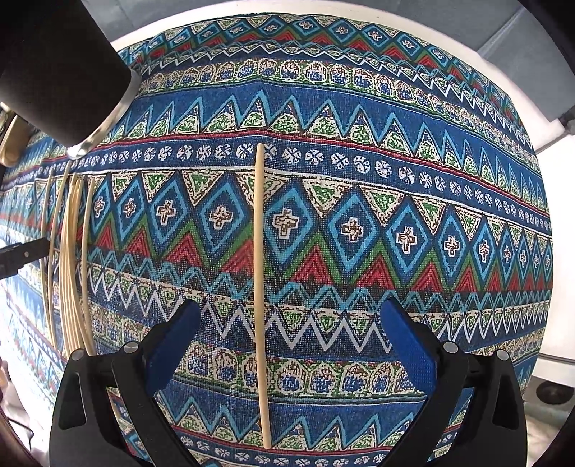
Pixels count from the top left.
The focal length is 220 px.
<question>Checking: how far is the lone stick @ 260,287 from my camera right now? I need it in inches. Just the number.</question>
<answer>4.4</answer>
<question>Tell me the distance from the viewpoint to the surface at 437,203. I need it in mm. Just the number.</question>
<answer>118</answer>
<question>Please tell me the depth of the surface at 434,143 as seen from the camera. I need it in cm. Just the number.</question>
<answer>12.4</answer>
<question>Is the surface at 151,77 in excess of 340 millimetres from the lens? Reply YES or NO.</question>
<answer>NO.</answer>
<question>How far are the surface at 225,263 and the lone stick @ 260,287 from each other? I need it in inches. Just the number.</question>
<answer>0.9</answer>
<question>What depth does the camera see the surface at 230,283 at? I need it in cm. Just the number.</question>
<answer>11.4</answer>
